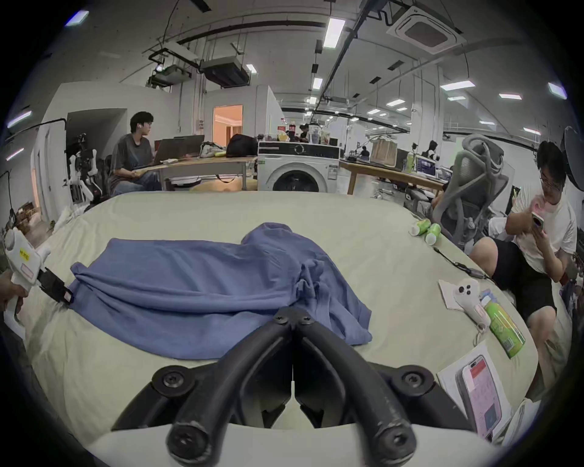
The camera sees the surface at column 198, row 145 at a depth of 128.7 cm.
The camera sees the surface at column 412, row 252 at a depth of 42.0 cm.
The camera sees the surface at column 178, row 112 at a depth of 404.5 cm.
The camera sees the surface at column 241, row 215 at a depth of 58.5 cm.
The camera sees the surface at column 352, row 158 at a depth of 120.1 cm.
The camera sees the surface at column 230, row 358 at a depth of 6.0 cm.
